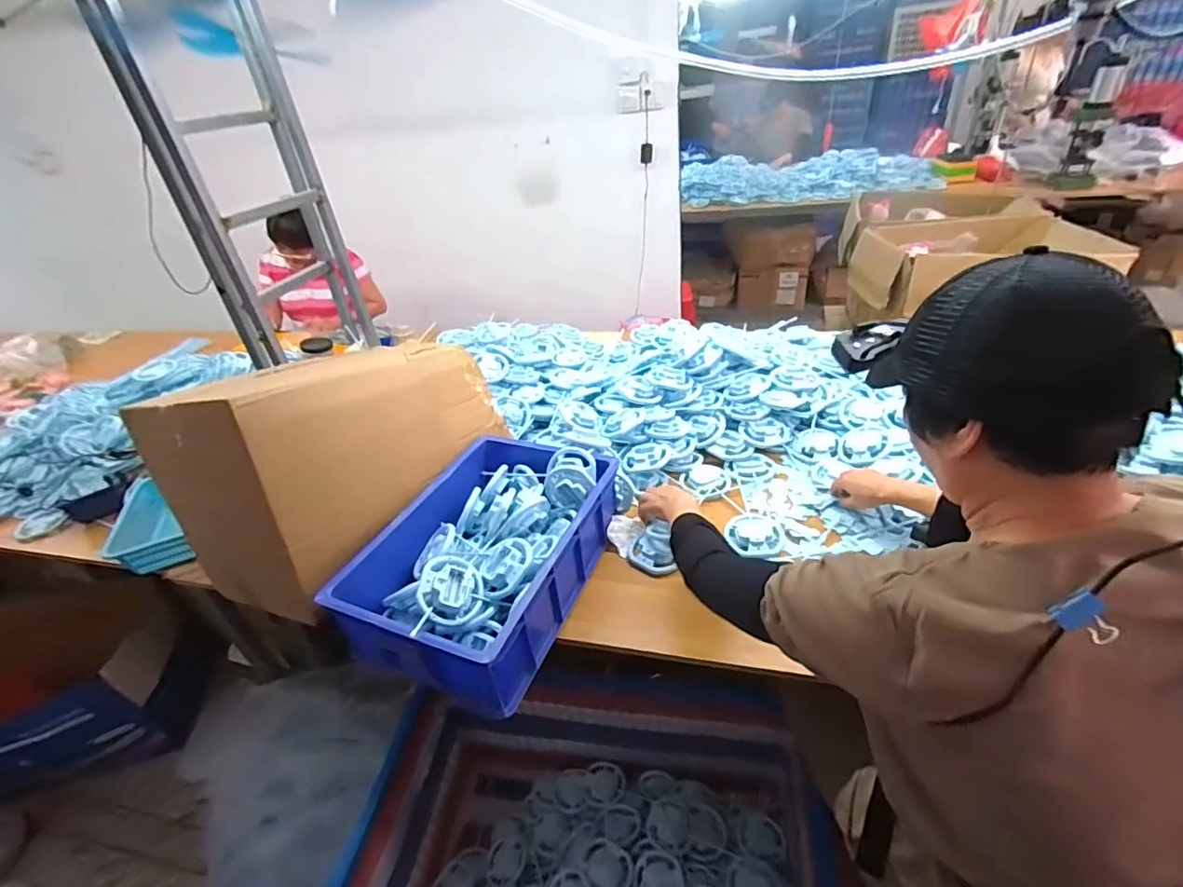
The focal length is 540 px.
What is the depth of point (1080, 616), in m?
0.400
